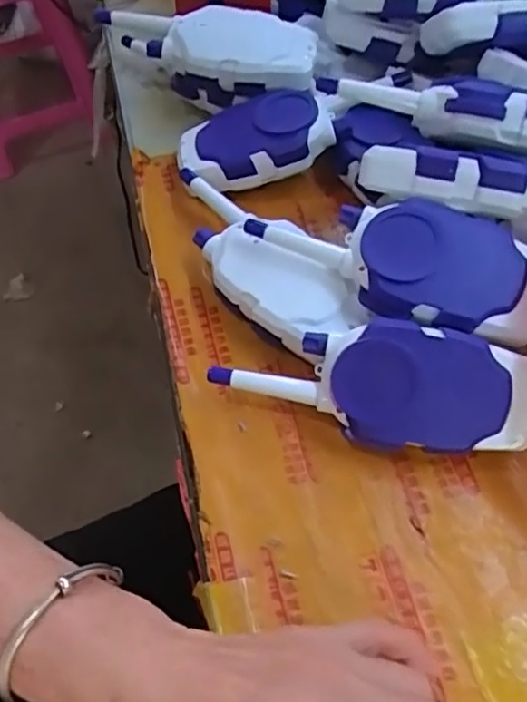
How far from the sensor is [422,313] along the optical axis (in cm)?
33.7

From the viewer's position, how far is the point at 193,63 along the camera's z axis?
1.458 ft

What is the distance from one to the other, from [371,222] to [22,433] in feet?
3.436

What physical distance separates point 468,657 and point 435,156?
251 mm

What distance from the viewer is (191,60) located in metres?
0.444

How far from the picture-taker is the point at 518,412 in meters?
0.315

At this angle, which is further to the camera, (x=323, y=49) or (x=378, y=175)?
(x=323, y=49)

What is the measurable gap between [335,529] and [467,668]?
8.4 centimetres

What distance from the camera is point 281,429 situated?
350 millimetres

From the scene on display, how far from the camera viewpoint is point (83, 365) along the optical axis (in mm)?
1256

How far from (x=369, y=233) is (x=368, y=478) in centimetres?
13.3

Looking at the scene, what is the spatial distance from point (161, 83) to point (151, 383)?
0.789 metres

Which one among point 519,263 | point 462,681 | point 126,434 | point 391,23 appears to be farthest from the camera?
point 126,434

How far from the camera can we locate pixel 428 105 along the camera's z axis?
0.360 metres

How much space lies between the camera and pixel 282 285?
1.194ft

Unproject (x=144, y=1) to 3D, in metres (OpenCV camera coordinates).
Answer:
(-0.112, -0.331, 0.581)

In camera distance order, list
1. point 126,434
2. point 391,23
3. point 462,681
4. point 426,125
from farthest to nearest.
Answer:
point 126,434
point 391,23
point 426,125
point 462,681

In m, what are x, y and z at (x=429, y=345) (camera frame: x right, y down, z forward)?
(0.084, -0.003, 0.318)

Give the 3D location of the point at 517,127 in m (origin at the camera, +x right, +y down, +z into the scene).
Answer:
(0.141, -0.124, 0.347)

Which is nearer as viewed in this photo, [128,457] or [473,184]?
[473,184]

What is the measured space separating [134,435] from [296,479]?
35.65 inches

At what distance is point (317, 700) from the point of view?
0.697 ft

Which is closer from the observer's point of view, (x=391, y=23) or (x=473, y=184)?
(x=473, y=184)
